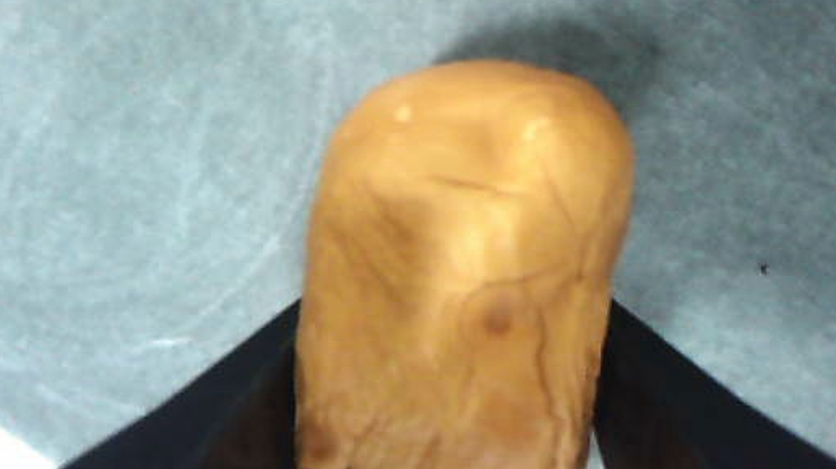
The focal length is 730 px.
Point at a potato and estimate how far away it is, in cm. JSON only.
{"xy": [465, 245], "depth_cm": 8.9}
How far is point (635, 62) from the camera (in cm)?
13.1
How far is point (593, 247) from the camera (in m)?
0.095
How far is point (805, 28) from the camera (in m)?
0.125
